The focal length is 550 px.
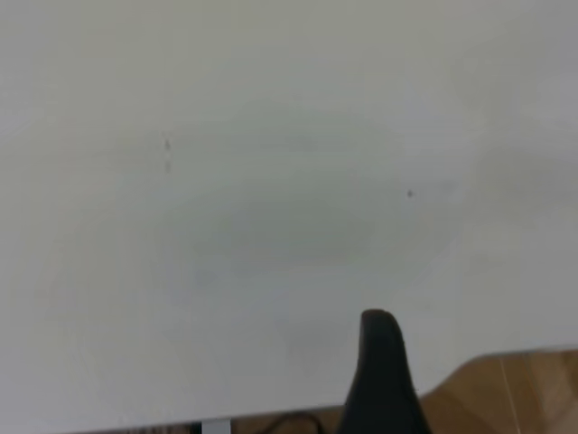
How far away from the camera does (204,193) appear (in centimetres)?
46.8

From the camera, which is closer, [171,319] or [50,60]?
[171,319]

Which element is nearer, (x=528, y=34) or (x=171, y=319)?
(x=171, y=319)

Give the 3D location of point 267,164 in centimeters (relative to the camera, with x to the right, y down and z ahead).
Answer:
(-2.4, -5.1, 47.6)

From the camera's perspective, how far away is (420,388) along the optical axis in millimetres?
402

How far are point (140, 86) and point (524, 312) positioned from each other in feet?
1.243

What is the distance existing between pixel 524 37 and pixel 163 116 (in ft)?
1.102

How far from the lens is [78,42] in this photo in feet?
1.736

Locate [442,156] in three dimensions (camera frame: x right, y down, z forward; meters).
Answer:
(0.125, -0.057, 0.471)

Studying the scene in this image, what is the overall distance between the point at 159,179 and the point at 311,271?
0.504 ft

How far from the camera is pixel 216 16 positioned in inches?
21.06

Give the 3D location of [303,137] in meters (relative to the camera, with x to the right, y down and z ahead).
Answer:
(0.008, -0.075, 0.484)

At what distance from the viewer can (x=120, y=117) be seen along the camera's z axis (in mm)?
498

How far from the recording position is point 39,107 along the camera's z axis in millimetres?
504

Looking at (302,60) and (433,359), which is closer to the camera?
(433,359)

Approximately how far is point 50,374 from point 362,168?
29.2cm

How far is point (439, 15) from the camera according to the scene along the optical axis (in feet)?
1.721

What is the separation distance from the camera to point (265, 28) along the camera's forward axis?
528 millimetres

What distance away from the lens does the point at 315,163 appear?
474 millimetres

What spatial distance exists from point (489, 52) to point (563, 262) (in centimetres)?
20.2

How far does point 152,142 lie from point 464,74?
0.934ft
